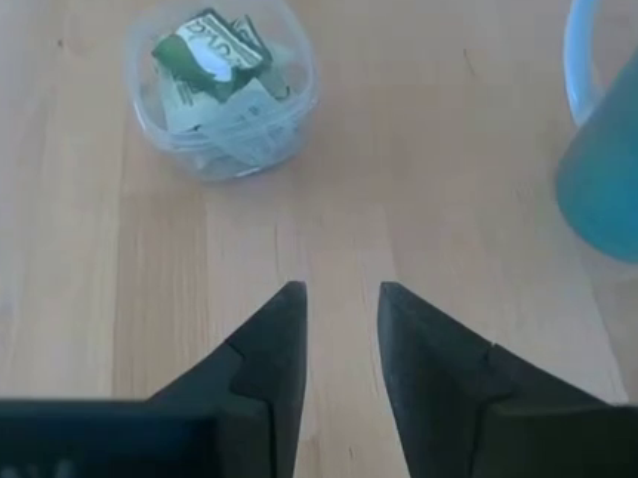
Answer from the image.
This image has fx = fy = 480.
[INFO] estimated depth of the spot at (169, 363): 8.7in
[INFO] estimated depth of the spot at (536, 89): 11.2in
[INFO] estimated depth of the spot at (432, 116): 10.9in
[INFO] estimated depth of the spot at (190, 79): 8.7in
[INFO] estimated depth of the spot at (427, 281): 9.4in
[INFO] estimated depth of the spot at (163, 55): 8.9in
